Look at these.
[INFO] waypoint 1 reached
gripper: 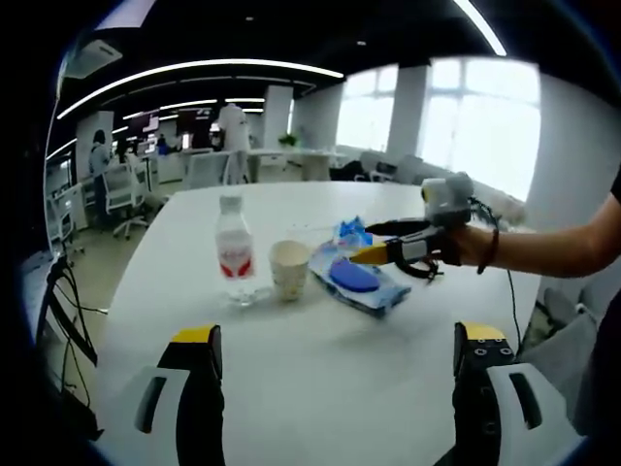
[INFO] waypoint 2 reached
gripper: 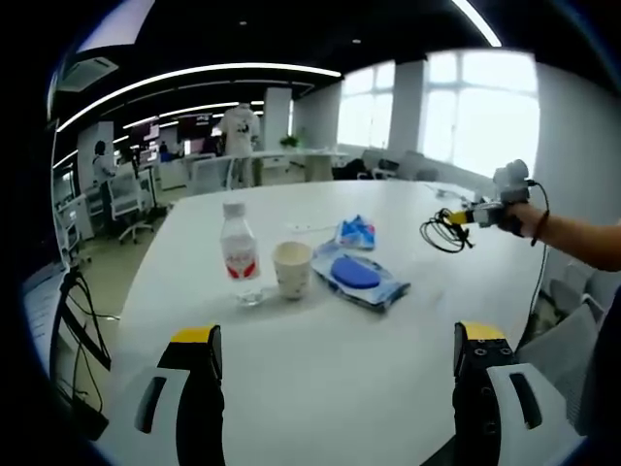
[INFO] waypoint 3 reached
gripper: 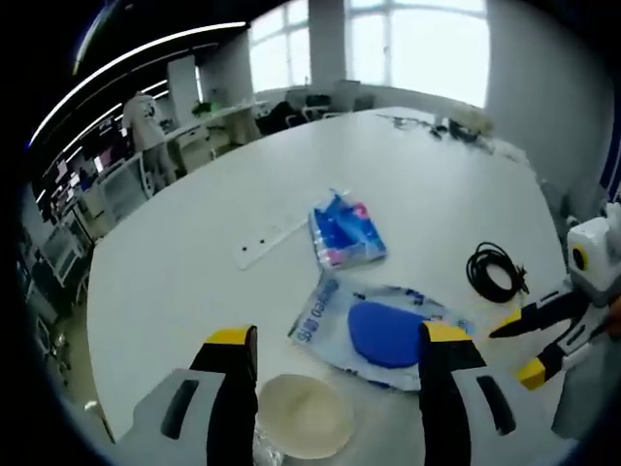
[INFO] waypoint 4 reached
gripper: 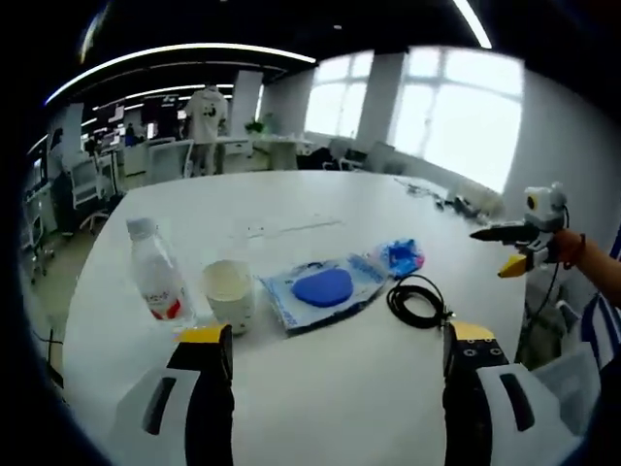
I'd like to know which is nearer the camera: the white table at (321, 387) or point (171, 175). The white table at (321, 387), it seems.
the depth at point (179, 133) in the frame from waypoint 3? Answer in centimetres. 176.7 cm from the camera.
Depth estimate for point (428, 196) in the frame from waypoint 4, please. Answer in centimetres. About 116.5 cm from the camera.
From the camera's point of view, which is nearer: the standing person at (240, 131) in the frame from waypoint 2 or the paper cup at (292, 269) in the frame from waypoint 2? Closer: the paper cup
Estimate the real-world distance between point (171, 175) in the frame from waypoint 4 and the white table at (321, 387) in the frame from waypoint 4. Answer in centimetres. Approximately 168.1 cm.
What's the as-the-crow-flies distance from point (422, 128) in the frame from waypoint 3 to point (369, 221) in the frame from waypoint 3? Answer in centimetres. roughly 87.8 cm
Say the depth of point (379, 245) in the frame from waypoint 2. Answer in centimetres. I'd say 54.3 cm.
